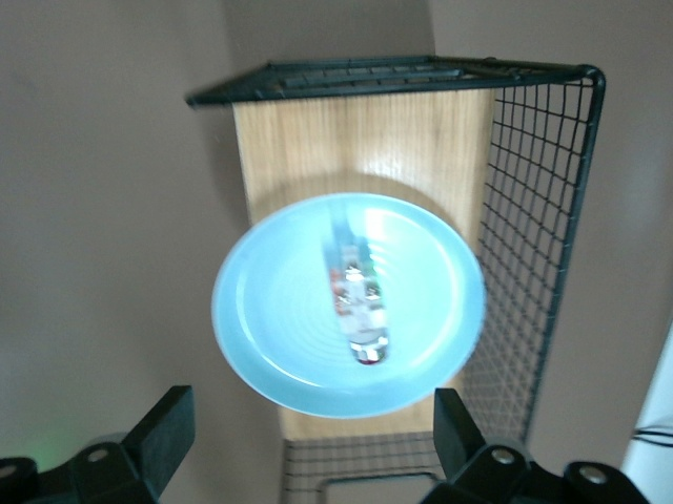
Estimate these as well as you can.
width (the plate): 18.5 cm.
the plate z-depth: 30.6 cm.
